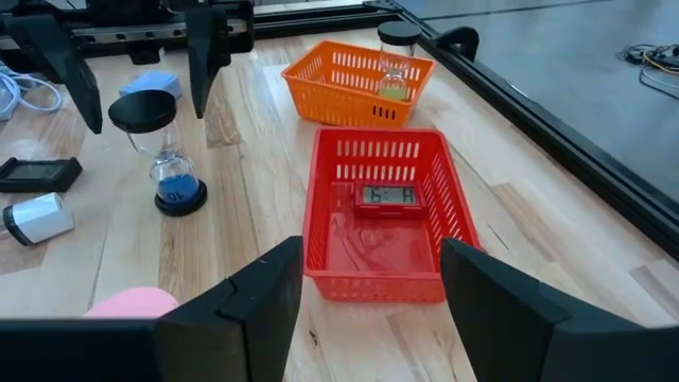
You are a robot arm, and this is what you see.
Counting the small clock located at x=393, y=200 and the blue-sand timer located at x=142, y=111, how many lie further left in the image than the blue-sand timer located at x=142, y=111: none or one? Format: JSON
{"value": "none"}
Which way, right or left, should the view swing so the shot moves off the small clock located at x=393, y=200 and onto the blue-sand timer located at x=142, y=111? Format: JSON
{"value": "left"}
